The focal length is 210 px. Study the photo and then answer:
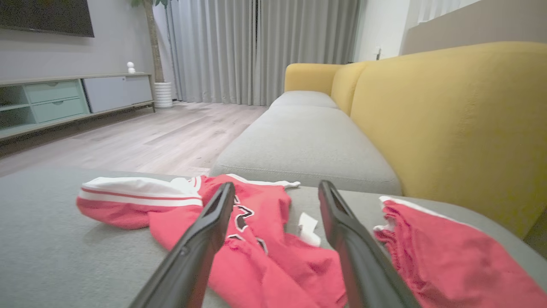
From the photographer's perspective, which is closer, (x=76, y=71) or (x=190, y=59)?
(x=76, y=71)

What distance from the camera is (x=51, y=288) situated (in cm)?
20.0

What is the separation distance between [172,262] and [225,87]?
3.931 m

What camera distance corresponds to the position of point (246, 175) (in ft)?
1.921

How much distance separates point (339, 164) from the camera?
0.592 meters

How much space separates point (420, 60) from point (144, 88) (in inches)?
114.85

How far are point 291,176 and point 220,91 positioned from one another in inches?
138.69

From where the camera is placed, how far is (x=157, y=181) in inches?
11.89

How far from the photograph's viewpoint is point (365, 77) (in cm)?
123.6

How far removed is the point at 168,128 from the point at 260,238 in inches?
88.14

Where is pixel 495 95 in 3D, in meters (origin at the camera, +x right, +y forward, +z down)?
(0.439, 0.394, -0.149)

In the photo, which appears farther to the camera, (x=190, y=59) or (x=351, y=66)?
(x=190, y=59)

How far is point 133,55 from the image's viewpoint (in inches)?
107.76

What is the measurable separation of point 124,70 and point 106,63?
269 millimetres

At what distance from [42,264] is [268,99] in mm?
3620

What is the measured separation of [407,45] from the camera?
1.392 m

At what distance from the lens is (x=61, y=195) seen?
35.4 centimetres

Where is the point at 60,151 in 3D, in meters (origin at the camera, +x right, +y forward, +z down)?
(-1.595, 1.512, -0.144)

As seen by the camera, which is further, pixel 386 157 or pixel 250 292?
pixel 386 157

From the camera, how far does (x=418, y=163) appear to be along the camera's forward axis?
0.550 m

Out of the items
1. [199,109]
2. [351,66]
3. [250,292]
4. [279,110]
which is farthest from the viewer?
[199,109]

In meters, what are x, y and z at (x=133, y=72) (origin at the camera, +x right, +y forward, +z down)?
(-1.771, 2.611, -1.246)

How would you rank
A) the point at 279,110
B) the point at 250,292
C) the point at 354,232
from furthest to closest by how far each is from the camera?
the point at 279,110, the point at 250,292, the point at 354,232
